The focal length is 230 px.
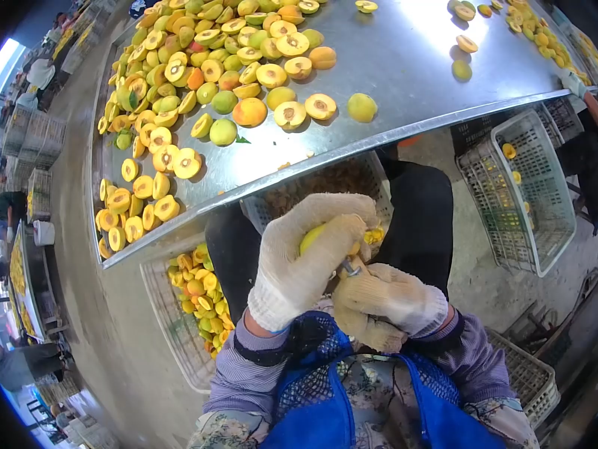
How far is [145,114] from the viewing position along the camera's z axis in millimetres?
464

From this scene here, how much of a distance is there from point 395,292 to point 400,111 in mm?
392

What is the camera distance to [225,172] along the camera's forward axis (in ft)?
1.518

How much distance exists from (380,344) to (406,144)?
784 millimetres

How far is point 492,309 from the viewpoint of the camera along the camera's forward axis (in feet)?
2.114

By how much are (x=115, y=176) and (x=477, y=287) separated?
4.391 feet

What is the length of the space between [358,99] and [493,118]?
818 millimetres

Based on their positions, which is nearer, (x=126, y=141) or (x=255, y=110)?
(x=255, y=110)

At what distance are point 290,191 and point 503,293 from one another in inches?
37.67

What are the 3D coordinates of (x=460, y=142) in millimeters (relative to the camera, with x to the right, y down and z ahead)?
(630, -315, 692)

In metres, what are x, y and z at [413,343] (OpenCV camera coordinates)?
(0.134, 0.144, 0.222)

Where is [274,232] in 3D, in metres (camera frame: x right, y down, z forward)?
(-0.018, 0.006, 0.172)

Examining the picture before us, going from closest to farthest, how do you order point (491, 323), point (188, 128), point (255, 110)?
point (255, 110) < point (188, 128) < point (491, 323)

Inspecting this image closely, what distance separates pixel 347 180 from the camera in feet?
2.360

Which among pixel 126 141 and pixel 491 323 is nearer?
pixel 126 141

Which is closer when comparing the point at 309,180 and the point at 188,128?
the point at 188,128

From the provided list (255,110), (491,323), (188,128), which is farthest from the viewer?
(491,323)

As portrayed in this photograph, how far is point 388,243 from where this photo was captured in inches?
16.27

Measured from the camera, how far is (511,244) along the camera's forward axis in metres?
0.542

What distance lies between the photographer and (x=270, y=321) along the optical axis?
19.0cm

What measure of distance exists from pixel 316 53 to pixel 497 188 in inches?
26.62

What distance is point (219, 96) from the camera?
0.432m

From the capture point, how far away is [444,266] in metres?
0.370
